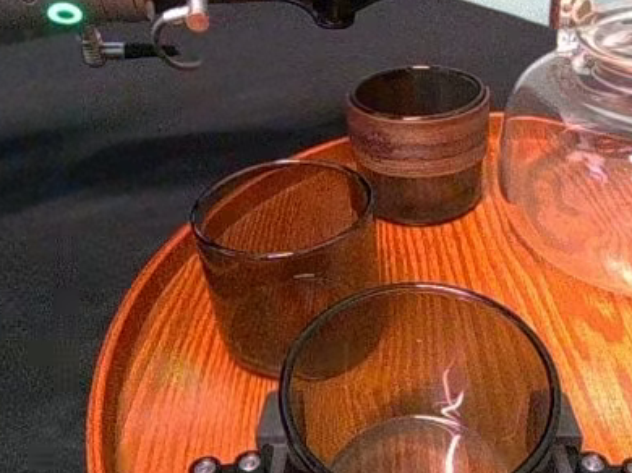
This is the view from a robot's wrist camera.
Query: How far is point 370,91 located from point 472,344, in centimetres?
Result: 18.4 centimetres
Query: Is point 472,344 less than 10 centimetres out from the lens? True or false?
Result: false
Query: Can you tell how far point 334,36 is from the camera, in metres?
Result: 0.599 metres
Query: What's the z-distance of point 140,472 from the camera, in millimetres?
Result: 219 millimetres
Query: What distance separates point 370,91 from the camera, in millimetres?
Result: 332 millimetres
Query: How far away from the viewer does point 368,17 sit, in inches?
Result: 25.1 inches
